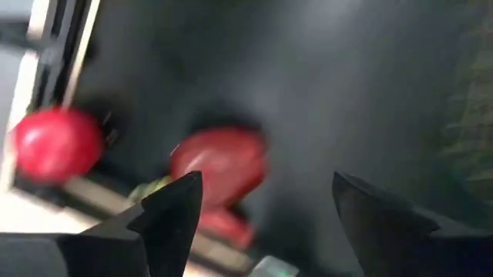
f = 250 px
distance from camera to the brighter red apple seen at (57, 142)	22 centimeters
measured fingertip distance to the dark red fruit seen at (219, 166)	11 centimeters
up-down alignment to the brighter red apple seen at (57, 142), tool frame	2 centimeters down
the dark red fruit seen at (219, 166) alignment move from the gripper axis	4 centimeters to the left, then 4 centimeters down
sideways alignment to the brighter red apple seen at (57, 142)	18 centimeters to the left
